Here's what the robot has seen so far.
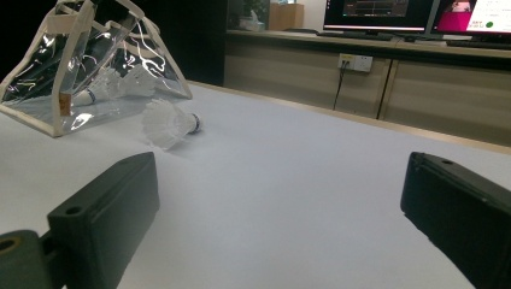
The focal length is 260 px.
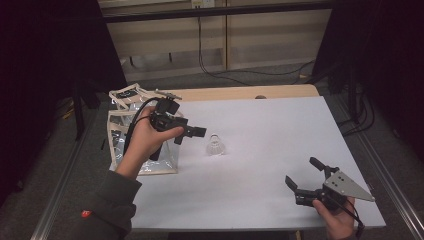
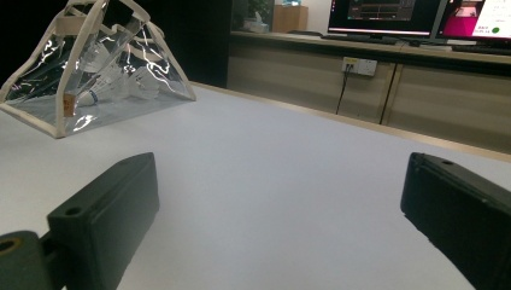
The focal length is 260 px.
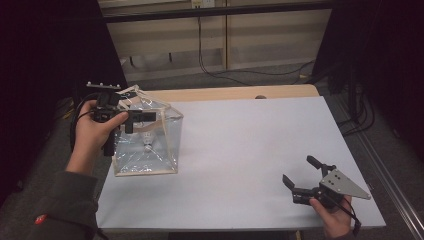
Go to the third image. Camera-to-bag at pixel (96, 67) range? about 35.9 cm
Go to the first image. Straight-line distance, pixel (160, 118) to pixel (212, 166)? about 9.1 cm
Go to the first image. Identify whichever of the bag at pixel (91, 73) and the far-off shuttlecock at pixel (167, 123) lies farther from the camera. the bag
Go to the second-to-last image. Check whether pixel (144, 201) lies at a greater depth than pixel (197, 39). no
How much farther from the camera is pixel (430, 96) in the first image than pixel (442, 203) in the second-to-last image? 87.1 cm
